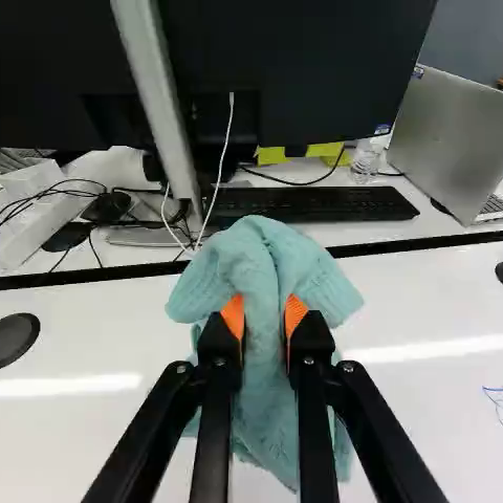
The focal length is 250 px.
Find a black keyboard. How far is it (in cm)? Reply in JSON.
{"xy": [290, 204], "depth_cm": 51.7}
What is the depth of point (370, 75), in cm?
40.3
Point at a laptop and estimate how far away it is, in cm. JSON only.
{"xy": [460, 133], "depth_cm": 47.7}
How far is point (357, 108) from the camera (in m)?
0.441
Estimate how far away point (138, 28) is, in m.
0.253
